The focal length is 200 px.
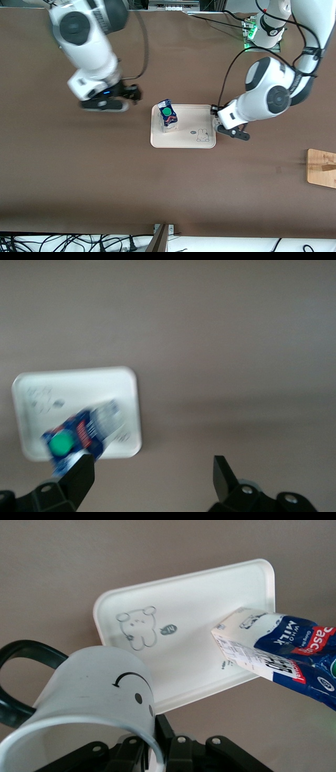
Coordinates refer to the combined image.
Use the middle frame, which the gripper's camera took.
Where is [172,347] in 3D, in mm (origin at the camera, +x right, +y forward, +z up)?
(6, 480, 93)

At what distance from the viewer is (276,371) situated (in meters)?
0.47

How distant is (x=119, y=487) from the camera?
1.743ft

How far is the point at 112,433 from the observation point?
0.45 m

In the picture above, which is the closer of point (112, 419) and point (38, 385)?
point (112, 419)

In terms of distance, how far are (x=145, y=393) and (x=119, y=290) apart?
0.823 feet

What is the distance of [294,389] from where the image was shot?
0.47 meters

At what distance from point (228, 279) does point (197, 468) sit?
1.496 feet

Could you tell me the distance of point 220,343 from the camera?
47.1 centimetres

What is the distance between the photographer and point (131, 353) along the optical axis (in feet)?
1.60

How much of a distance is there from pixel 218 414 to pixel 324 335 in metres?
0.29

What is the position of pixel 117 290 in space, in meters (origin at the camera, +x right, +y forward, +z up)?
(-0.120, 0.473, 0.225)

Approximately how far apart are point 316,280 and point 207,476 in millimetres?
518

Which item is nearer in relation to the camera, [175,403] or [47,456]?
[175,403]

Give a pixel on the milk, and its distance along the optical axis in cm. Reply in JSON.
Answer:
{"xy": [84, 433], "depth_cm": 33.9}

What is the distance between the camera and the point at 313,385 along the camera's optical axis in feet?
1.53

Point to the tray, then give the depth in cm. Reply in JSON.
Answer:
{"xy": [79, 386], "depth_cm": 50.8}

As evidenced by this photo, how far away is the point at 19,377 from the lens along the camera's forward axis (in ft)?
1.69

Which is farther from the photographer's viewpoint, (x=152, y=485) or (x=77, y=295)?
(x=152, y=485)
